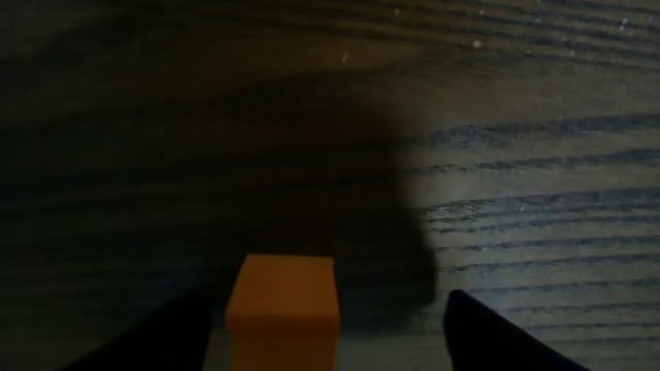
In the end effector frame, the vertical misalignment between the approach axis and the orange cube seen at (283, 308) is 0.018 m up.
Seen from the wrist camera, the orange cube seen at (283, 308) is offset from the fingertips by 0.008 m left.
